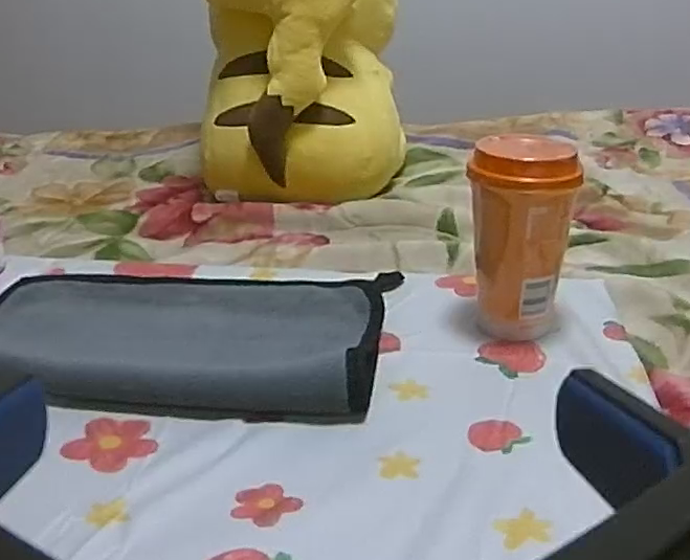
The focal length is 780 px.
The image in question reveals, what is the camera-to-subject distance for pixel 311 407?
46.1 cm

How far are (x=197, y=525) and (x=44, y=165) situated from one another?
808 mm

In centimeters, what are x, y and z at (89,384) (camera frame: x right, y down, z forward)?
(-16.0, 6.8, 47.0)

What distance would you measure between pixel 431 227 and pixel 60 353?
0.435m

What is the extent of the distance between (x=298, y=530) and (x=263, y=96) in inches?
21.59

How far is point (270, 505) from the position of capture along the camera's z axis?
39.2 centimetres

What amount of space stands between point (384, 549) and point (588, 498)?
11.3cm

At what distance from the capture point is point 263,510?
38.8 centimetres

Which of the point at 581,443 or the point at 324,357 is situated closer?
the point at 581,443

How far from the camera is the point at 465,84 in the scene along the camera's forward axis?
181.8cm

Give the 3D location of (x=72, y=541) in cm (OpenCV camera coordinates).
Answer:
(-13.4, 13.4, 35.7)

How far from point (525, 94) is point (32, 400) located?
6.002ft

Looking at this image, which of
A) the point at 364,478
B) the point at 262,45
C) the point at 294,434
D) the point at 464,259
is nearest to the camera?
the point at 364,478

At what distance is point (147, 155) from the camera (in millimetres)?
1074

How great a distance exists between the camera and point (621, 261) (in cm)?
70.6

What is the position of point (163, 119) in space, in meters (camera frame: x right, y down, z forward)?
(-0.460, -0.403, 1.904)

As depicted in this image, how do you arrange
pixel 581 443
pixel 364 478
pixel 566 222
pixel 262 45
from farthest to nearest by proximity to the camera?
1. pixel 262 45
2. pixel 566 222
3. pixel 364 478
4. pixel 581 443

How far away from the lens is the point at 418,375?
512 mm

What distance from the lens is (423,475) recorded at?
0.412 meters

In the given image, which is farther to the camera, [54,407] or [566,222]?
[566,222]

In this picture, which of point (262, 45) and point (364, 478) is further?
point (262, 45)

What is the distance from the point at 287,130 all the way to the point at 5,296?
0.367 meters

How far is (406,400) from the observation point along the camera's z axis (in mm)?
484
